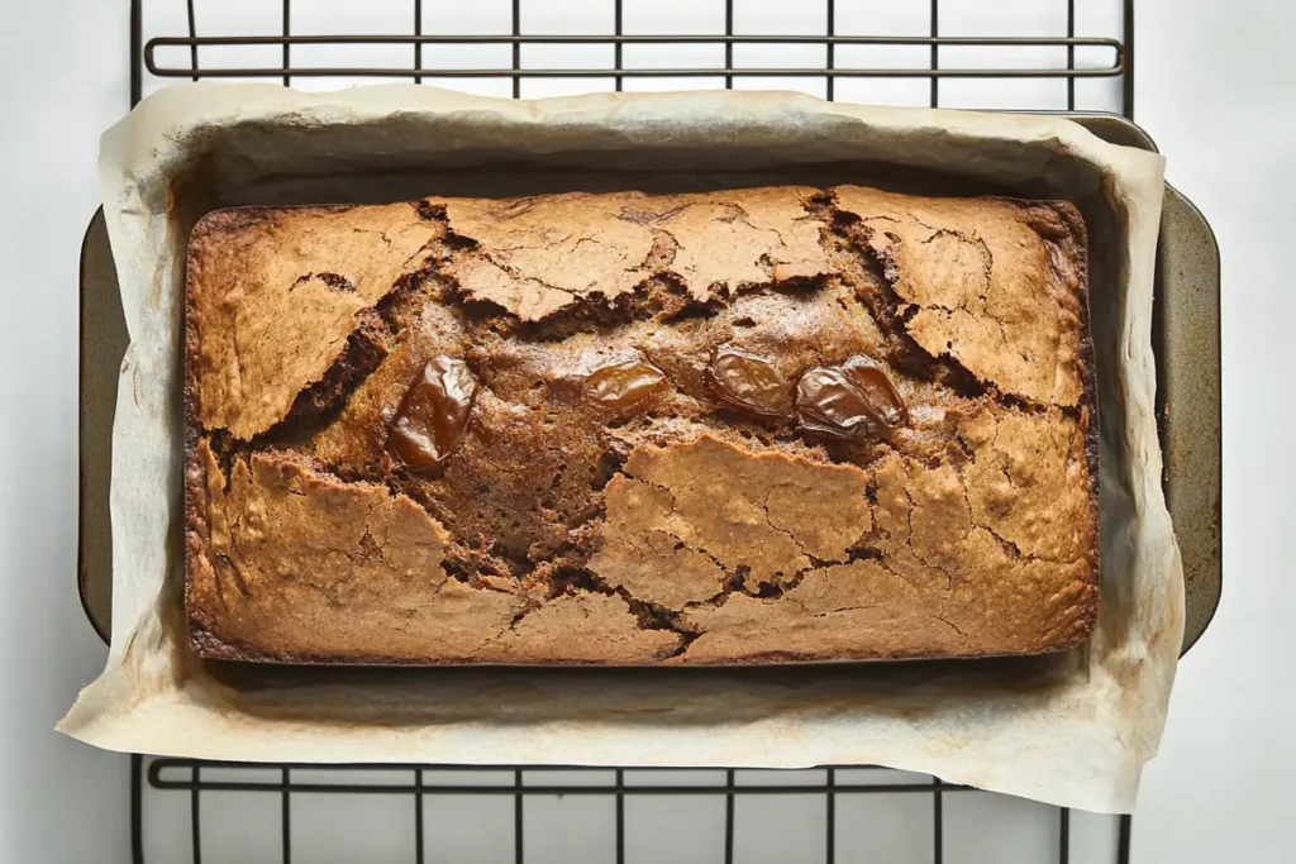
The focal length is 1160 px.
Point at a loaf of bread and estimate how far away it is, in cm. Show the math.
Location: (639, 426)
Edge pixels: (193, 433), (1092, 426)
Apparent size = sqrt((1092 - 193)**2 + (433 - 426)**2) = 899 px
Physical size ~ 22.6 cm
Distance from the camera = focal length * physical size / apparent size = 1160 * 22.6 / 899 = 29.2 cm
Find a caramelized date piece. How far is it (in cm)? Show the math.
Location: (433, 414)
Edge pixels: (409, 466), (461, 361)
Apparent size = sqrt((461 - 409)**2 + (466 - 361)**2) = 117 px
Physical size ~ 2.9 cm
Distance from the camera = focal length * physical size / apparent size = 1160 * 2.9 / 117 = 28.8 cm
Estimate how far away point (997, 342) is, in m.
0.290
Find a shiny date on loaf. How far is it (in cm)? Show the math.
Location: (849, 400)
Edge pixels: (796, 396), (904, 406)
Apparent size = sqrt((904 - 796)**2 + (406 - 396)**2) = 108 px
Physical size ~ 2.6 cm
Distance from the camera = focal length * physical size / apparent size = 1160 * 2.6 / 108 = 27.9 cm
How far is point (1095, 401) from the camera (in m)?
0.303
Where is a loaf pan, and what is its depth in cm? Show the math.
Location: (1173, 394)
Edge pixels: (85, 418), (1220, 378)
Apparent size = sqrt((1220 - 85)**2 + (418 - 378)**2) = 1136 px
Physical size ~ 29.4 cm
Distance from the camera = focal length * physical size / apparent size = 1160 * 29.4 / 1136 = 30.0 cm
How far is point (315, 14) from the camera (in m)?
0.339
